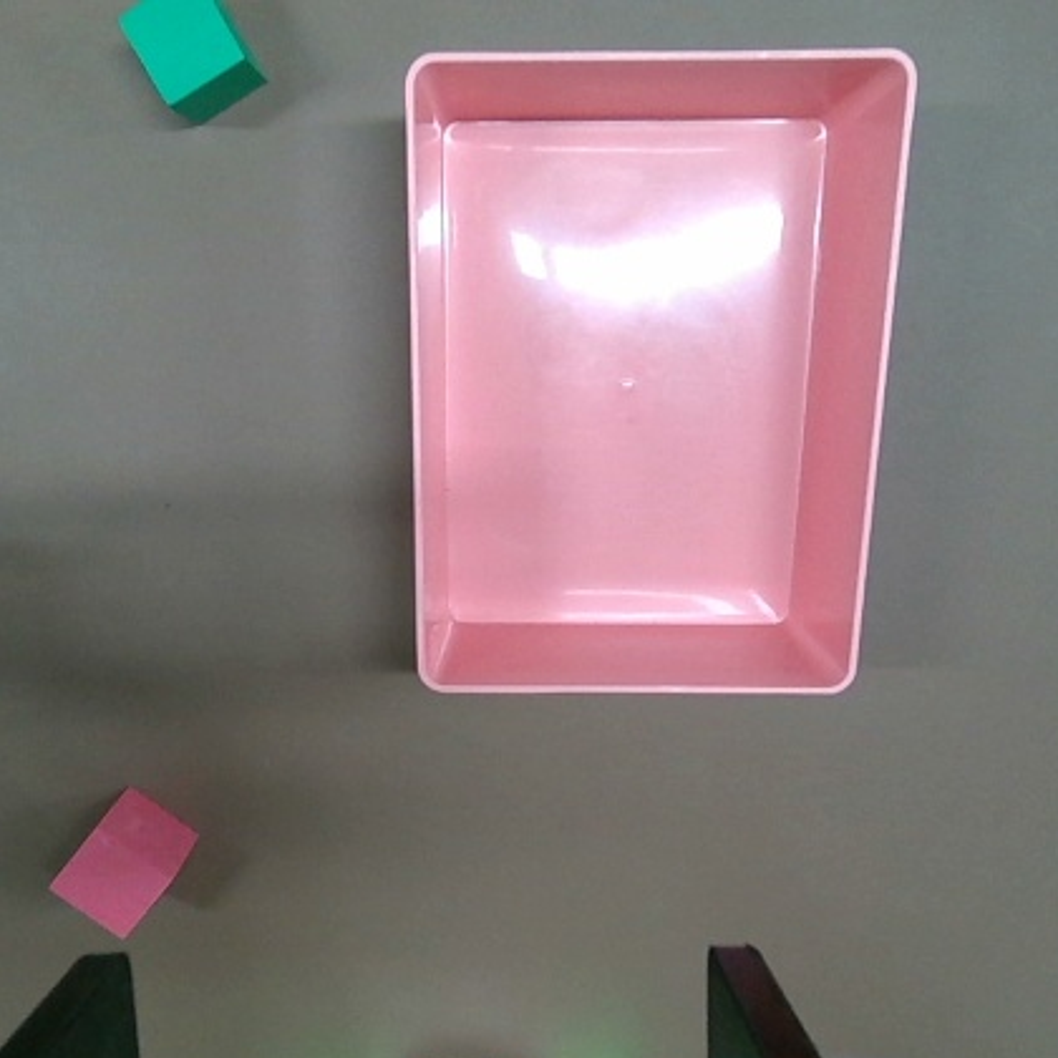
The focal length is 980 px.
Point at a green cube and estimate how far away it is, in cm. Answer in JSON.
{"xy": [192, 51], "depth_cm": 50.2}
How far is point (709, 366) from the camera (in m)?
0.586
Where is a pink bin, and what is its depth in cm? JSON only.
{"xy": [658, 238], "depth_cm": 56.6}
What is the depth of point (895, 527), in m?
0.611
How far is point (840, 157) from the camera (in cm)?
53.4
